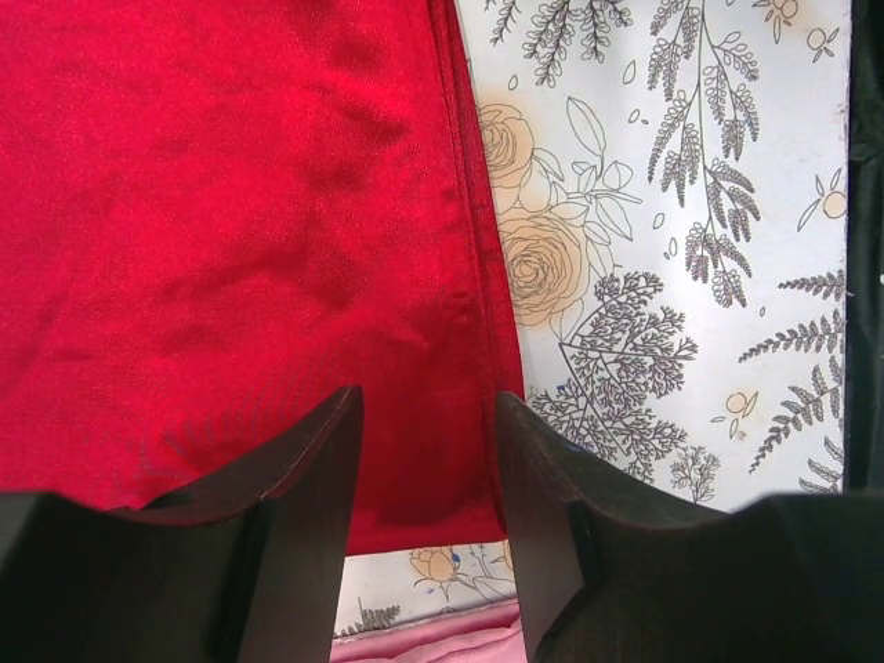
The along-axis distance from the fingertips to the cloth near (246, 194) works out to 6.7 centimetres.
Lining my fingers up with the cloth near (246, 194) takes a sideways move of 6.0 centimetres to the left.
